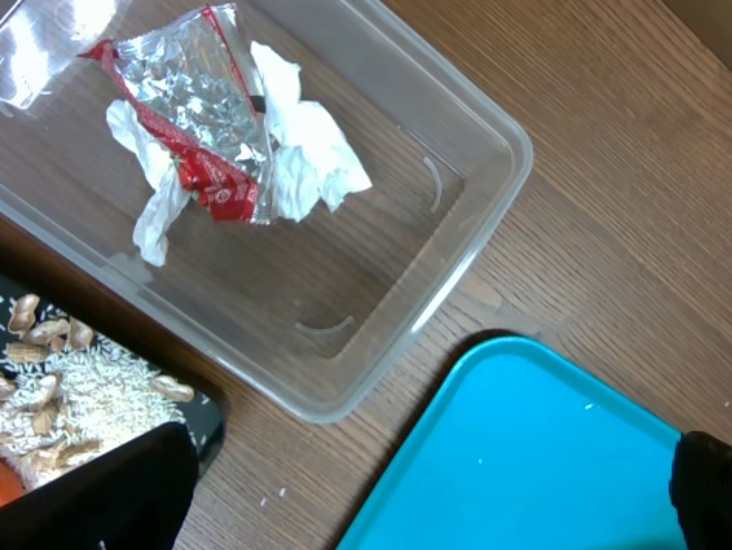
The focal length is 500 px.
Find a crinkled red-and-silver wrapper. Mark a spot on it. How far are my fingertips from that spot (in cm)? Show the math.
Where the fingertips would meet: pixel (431, 450), depth: about 9.5 cm
Crinkled red-and-silver wrapper: pixel (181, 68), depth: about 27.0 cm
Ahead = object depth - fingertip depth = 27.0 - 9.5 = 17.5 cm
Right of the fingertips: about -13.8 cm
Down from the fingertips: about -14.5 cm
Total distance = sqrt(ahead^2 + right^2 + down^2) = sqrt(17.5^2 + (-13.8)^2 + (-14.5)^2) = 26.6 cm
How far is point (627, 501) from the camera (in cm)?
37.9
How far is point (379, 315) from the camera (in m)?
0.348
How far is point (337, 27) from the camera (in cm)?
28.9
